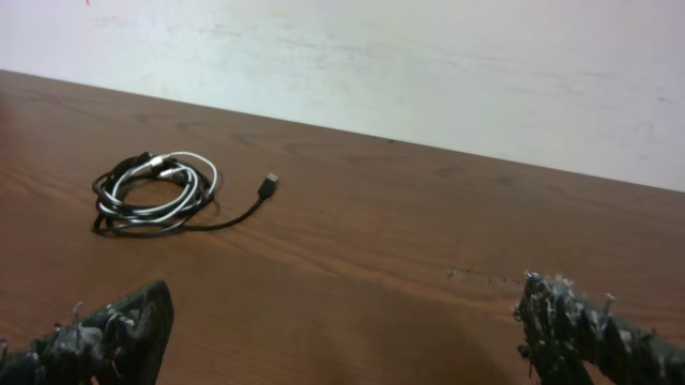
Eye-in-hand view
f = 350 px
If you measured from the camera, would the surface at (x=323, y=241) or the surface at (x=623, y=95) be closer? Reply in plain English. That's the surface at (x=323, y=241).
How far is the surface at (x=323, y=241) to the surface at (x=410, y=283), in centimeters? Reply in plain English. Estimated: 9.9 centimetres.
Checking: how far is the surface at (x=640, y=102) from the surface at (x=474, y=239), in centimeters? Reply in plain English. I'd say 33.4 centimetres.
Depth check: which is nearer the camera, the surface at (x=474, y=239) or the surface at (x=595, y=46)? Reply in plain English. Pretty sure it's the surface at (x=474, y=239).
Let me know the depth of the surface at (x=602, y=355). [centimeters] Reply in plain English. Somewhere near 6.7 centimetres.
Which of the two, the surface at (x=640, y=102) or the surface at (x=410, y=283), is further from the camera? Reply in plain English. Looks like the surface at (x=640, y=102).
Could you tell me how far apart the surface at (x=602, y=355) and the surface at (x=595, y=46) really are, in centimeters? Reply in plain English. Roughly 54.3 centimetres in a straight line.
